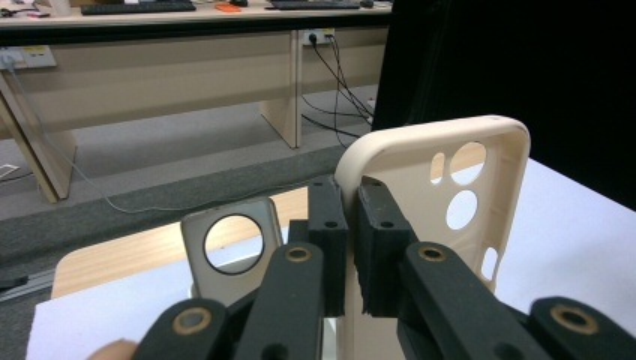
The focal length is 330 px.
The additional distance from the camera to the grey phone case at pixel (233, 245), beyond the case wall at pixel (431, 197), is 27 centimetres.
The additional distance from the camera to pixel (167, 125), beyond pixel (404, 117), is 54 centimetres.
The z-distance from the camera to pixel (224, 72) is 157 centimetres.
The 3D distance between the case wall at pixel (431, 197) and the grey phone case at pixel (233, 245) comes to 32 centimetres.
